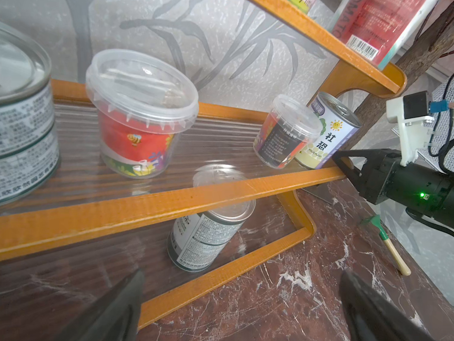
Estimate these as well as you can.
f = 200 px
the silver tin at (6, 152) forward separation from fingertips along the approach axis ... 3.2 cm.
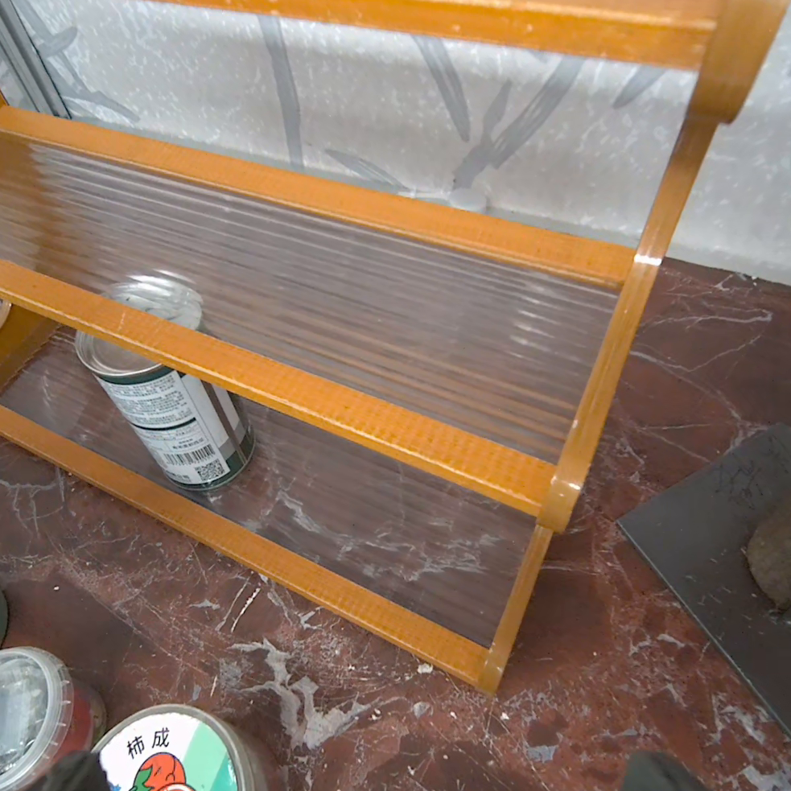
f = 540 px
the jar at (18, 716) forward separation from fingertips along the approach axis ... 14.2 cm.
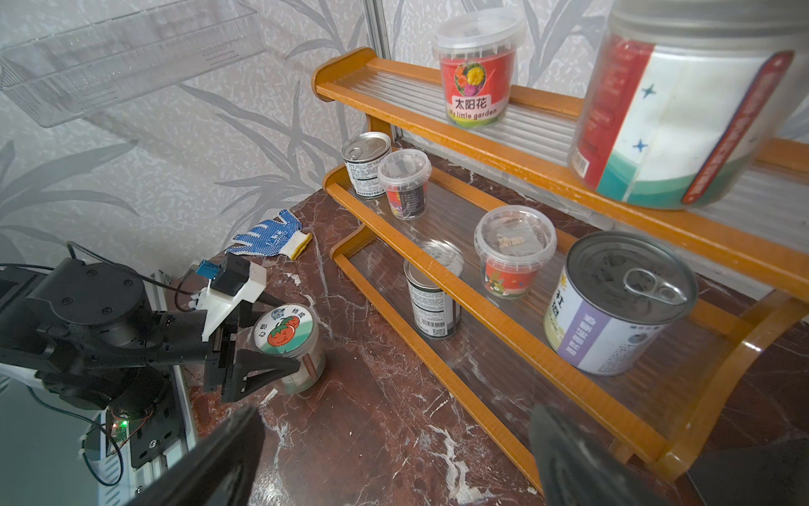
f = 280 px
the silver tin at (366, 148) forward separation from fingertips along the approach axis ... 37.8 cm.
